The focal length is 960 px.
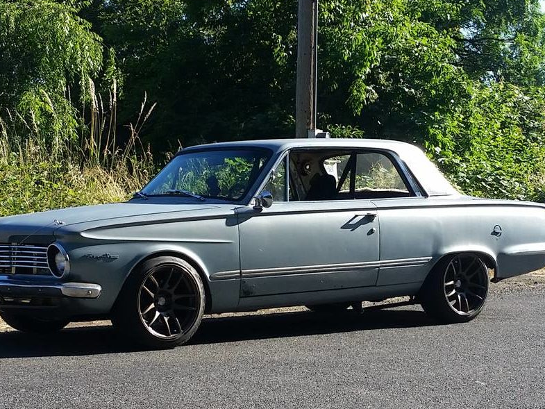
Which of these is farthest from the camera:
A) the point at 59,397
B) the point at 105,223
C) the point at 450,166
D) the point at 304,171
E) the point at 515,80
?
the point at 515,80

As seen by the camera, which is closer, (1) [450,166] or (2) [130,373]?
(2) [130,373]

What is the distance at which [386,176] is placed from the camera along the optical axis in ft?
28.0

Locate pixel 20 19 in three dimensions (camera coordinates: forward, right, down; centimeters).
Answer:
(1912, -501, -367)

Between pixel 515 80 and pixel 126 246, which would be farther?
pixel 515 80

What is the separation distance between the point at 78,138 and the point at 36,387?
1377cm

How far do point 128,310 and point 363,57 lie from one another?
11.8m

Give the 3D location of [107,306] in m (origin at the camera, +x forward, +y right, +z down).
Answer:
(6.70, -1.15, 0.71)

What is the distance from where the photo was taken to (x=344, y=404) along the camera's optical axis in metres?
5.30

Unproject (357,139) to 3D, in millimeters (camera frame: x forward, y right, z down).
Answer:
(8444, 755, -571)

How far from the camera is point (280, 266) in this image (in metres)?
7.36

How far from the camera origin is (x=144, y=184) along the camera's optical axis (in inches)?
508

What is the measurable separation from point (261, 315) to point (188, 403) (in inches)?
148

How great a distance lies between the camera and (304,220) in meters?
7.54

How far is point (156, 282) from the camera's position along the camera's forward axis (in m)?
6.88

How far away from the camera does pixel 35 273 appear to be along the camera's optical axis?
266 inches

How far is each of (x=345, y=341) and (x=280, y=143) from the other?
5.68 ft

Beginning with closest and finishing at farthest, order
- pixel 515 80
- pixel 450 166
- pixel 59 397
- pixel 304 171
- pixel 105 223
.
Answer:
pixel 59 397
pixel 105 223
pixel 304 171
pixel 450 166
pixel 515 80

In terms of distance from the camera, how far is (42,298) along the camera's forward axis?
21.8 feet

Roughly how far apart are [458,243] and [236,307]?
2.19m

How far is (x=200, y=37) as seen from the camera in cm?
2086

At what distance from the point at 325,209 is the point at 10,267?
2.48 meters

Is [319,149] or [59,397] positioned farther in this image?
[319,149]
